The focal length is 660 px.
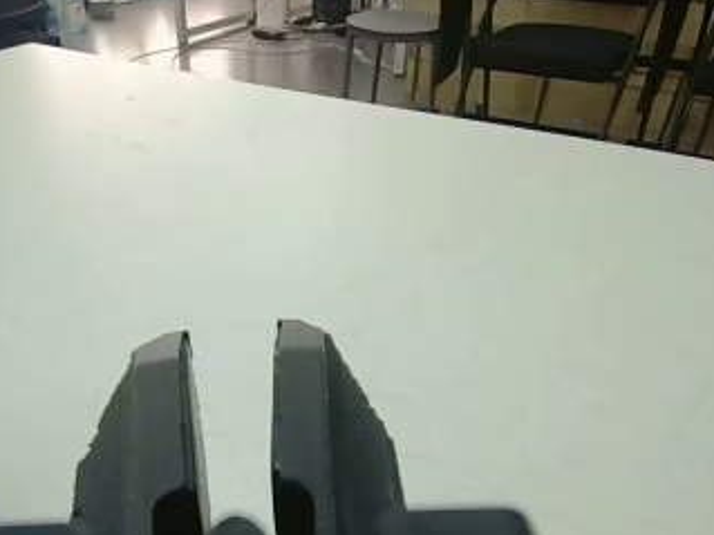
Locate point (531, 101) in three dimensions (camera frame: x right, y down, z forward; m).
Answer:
(0.582, -0.552, 2.511)

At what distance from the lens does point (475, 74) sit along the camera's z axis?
2.54 metres

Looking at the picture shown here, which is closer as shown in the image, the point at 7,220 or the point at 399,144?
the point at 7,220

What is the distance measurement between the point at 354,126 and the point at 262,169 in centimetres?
12.4

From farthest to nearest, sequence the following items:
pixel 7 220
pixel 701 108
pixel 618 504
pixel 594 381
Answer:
pixel 701 108, pixel 7 220, pixel 594 381, pixel 618 504

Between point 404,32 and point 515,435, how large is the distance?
2.16 metres

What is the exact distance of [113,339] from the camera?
1.030ft

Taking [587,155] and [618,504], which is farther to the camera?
[587,155]

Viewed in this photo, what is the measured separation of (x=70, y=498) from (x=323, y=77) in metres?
3.03

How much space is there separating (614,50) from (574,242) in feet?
6.13

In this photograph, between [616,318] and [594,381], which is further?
[616,318]

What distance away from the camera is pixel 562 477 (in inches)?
9.94

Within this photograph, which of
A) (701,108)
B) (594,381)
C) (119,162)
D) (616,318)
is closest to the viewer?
(594,381)

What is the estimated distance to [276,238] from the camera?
0.42m

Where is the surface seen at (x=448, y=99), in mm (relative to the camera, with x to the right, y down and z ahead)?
(319, -594, 2607)

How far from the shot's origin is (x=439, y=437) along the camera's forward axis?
267 mm

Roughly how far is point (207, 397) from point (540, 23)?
2.29 meters

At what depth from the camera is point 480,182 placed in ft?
1.65

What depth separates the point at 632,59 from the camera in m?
2.14

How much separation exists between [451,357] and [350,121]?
35.2 cm

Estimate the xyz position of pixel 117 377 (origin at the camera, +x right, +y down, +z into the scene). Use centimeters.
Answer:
(-10.8, 4.9, 28.7)

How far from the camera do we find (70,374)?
28.7 cm

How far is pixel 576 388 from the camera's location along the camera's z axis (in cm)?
30.2
